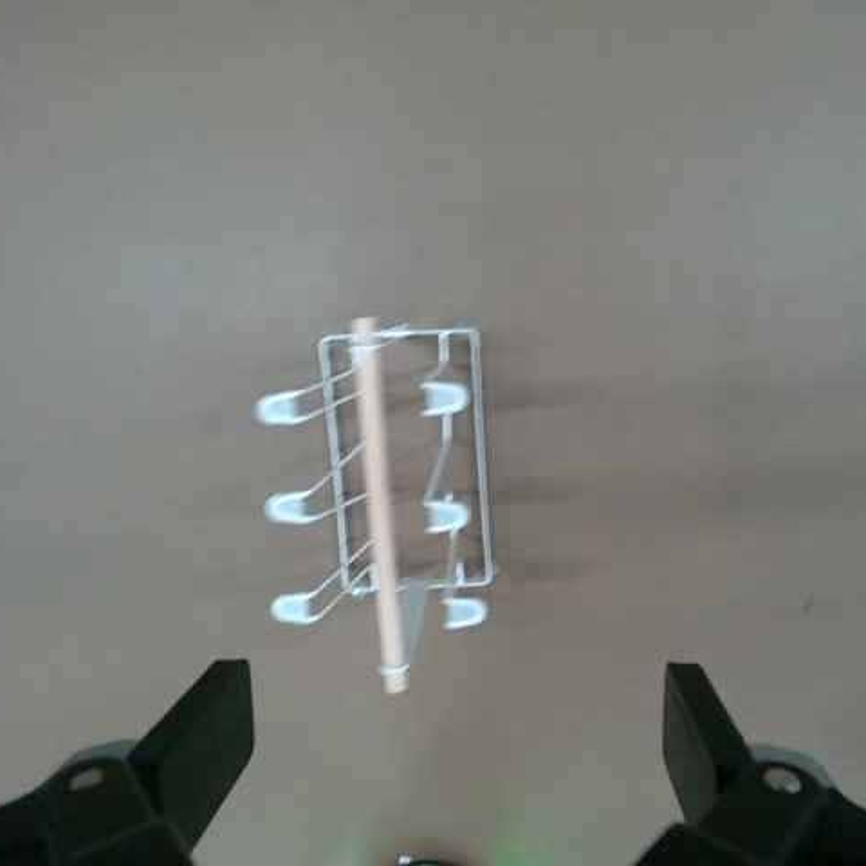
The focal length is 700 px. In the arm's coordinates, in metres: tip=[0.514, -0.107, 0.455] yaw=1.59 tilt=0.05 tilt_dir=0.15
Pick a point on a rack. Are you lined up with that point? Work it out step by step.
Rack: pixel (305, 608)
Going straight down, the gripper lands at: (487, 441)
Offset right in the picture ≈ -0.125 m
Offset up in the picture ≈ -0.094 m
Picture right, in the arm's axes = (cos(yaw), sin(yaw)) = (cos(1.59), sin(1.59)) = (-0.019, 1.000)
Picture up, in the arm's axes = (-sin(yaw), cos(yaw)) = (-1.000, -0.019)
Move = offset right × picture right + offset up × picture up = -0.125 × (-0.019, 1.000) + (-0.094) × (-1.000, -0.019) = (0.096, -0.123) m
Target = tip + move = (0.514, -0.107) + (0.096, -0.123) = (0.610, -0.230) m
Length of the move = √(0.096² + (-0.123)²) = 0.156 m
Lined up (within 0.02 m)? 0.156 ≥ 0.02, so no
